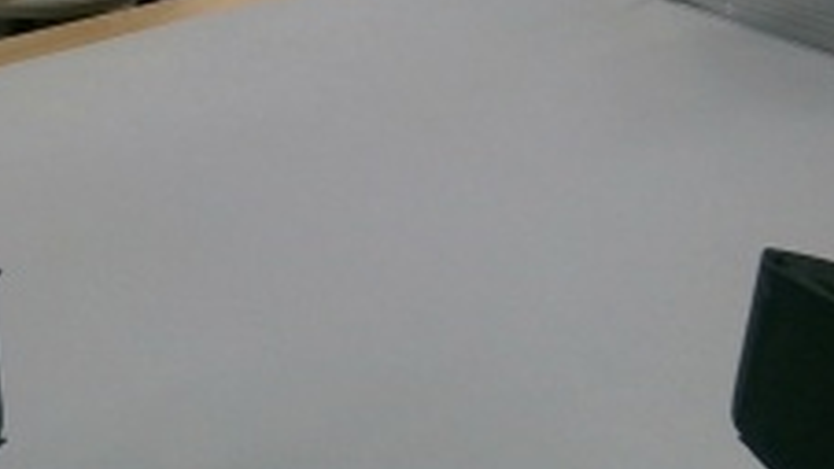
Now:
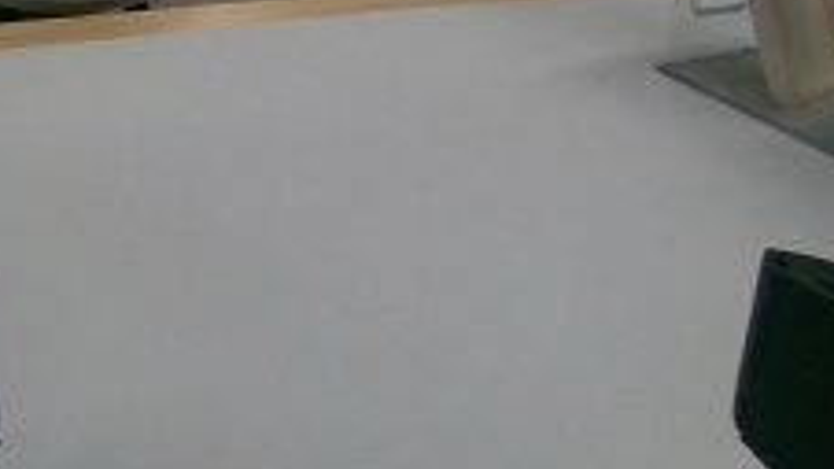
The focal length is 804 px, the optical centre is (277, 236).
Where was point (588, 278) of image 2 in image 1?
[588, 224]
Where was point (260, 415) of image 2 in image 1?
[256, 405]
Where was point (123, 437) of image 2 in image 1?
[122, 442]
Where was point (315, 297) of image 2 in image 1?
[308, 278]
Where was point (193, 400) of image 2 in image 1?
[189, 398]
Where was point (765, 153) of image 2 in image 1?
[775, 67]
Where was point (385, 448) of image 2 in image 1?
[382, 425]
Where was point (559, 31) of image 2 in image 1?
out of view
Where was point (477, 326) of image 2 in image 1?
[474, 288]
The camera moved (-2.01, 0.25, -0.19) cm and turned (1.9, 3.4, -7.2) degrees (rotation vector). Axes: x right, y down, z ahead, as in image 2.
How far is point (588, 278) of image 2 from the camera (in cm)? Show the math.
Same point in image 1: (588, 224)
Lens distortion: small
Corrected for the turn = (588, 224) rotated by (-1.9, -3.4, 7.2) degrees = (532, 286)
Shift in x = 532 - 588 = -56 px
Pixels from centre = 532 - 277 = 255 px
Depth = (focal length × move right - pixels from centre × move ahead) / shift = (804 × (-2.01) - 255 × (-0.19)) / (-56) = (-1616.04 - (-48.45)) / (-56) = -1567.59 / (-56) = 28.0 cm
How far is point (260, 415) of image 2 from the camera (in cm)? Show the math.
Same point in image 1: (256, 405)
Lens distortion: small
Corrected for the turn = (256, 405) rotated by (-1.9, -3.4, 7.2) degrees = (185, 427)
Shift in x = 185 - 260 = -75 px
Pixels from centre = 185 - 277 = -92 px
Depth = (focal length × move right - pixels from centre × move ahead) / shift = (804 × (-2.01) - (-92) × (-0.19)) / (-75) = (-1616.04 - 17.48) / (-75) = -1633.52 / (-75) = 21.8 cm
